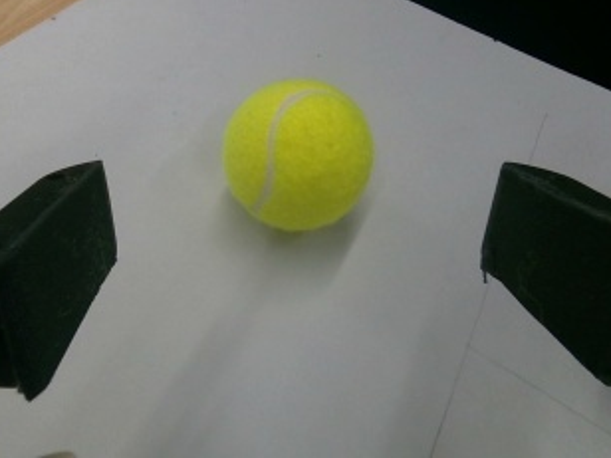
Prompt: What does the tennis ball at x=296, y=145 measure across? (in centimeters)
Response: 6.2 centimeters

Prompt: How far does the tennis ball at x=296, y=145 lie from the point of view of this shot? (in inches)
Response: 6.4 inches

